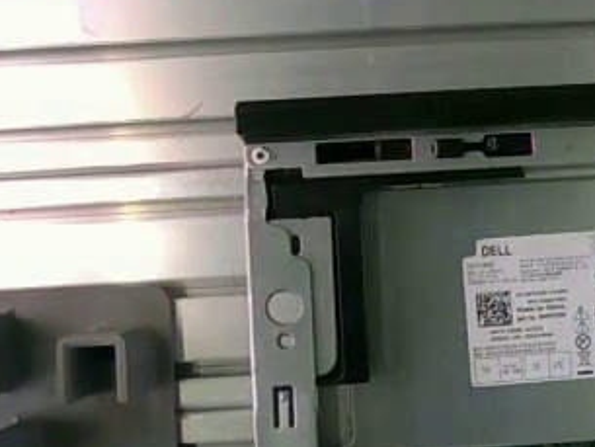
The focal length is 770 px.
Is the distance from the camera to the spot at pixel column 80, row 45 greater than the distance to the spot at pixel column 402, row 354? Return JSON.

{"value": true}

Does the spot at pixel column 562, row 383 fall at a range of less than 30 cm from the camera? Return JSON.

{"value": true}

is the spot at pixel column 496, row 192 closer than 10 cm to the camera
Return JSON.

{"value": false}

Checking: how far is the spot at pixel column 496, row 192 from the spot at pixel column 178, row 166 (cm)? Return JSON.

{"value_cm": 20.6}

Find the depth of the spot at pixel column 112, row 389. (Unit: cm) Return JSON.

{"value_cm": 37.2}

